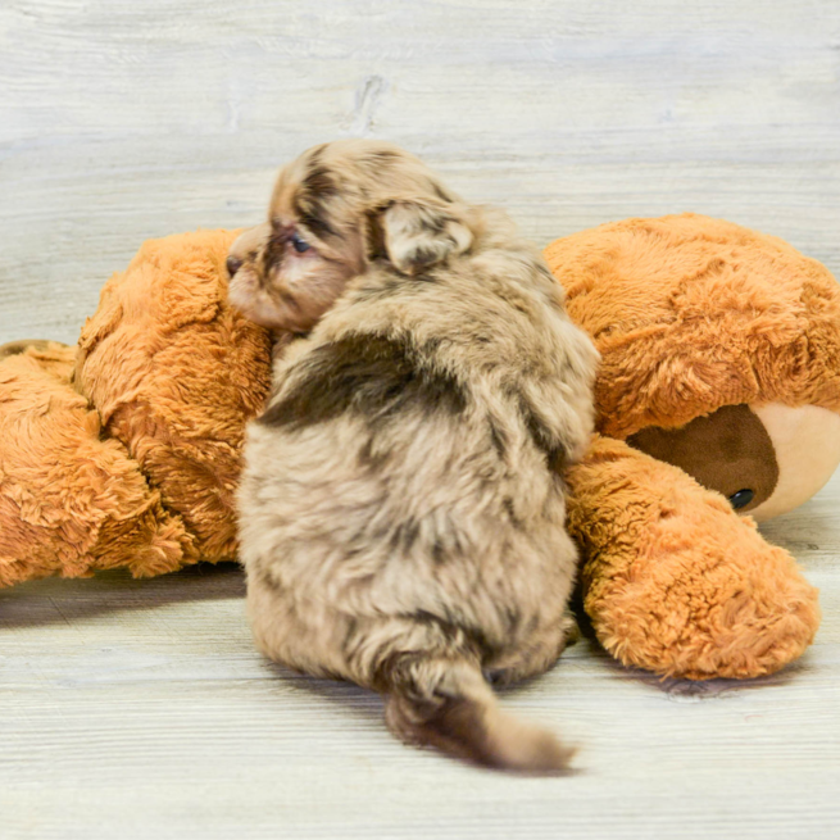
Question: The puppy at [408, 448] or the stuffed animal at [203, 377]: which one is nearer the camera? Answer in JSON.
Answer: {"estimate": "puppy"}

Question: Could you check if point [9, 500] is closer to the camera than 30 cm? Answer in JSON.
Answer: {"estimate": false}

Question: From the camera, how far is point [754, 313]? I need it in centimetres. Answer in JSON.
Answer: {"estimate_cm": 62.3}

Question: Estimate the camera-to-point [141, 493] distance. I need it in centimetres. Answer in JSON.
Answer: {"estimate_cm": 60.6}

